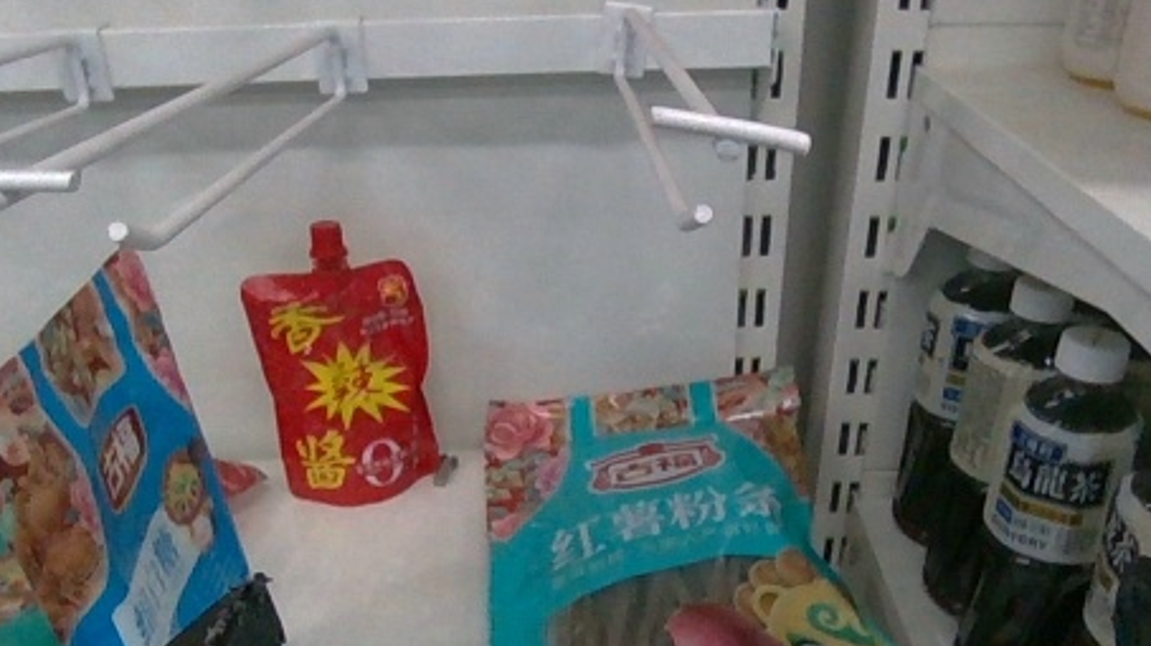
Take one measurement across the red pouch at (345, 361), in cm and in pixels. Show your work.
Real size ≈ 9.5 cm
Opposite edges: (267, 381), (427, 341)
Size in pixels = √((427 - 267)² + (381 - 341)²) = 165 px
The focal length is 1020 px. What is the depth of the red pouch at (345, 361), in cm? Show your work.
Depth = focal length × real size / size in pixels = 1020 × 9.5 / 165 = 58.7 cm
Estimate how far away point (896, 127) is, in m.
0.60
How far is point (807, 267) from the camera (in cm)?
69.3
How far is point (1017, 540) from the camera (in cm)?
51.0
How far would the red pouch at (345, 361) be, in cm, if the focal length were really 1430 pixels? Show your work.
Depth = focal length × real size / size in pixels = 1430 × 9.5 / 165 = 82.3 cm
